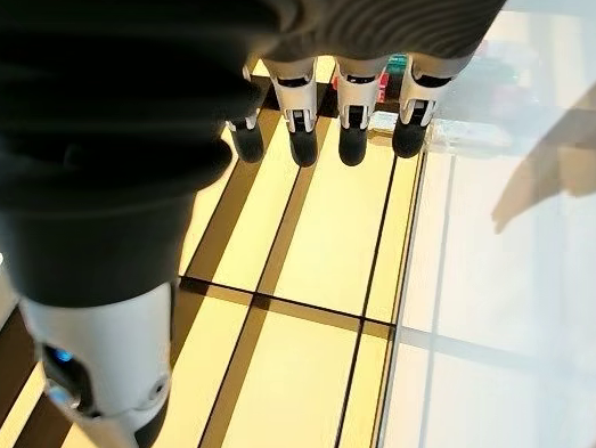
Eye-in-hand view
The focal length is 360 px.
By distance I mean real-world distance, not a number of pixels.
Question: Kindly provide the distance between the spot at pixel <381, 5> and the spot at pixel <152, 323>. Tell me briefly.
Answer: It's about 0.075 meters.

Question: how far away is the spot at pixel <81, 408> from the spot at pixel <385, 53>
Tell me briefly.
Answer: They're about 0.098 meters apart.

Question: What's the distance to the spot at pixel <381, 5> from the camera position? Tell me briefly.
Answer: Looks like 0.072 meters.

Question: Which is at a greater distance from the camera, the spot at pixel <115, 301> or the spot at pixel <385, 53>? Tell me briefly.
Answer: Probably the spot at pixel <385, 53>.

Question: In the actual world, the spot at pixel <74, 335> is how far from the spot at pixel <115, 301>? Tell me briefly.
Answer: It comes to 0.010 meters.

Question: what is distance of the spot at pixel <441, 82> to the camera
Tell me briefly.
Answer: Roughly 0.123 meters.

